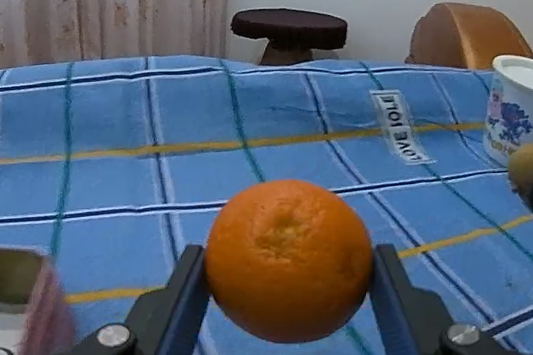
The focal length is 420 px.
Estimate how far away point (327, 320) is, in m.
0.099
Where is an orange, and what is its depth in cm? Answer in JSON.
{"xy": [287, 248], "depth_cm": 9.9}
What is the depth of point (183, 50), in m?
2.078
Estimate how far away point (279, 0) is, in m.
2.445
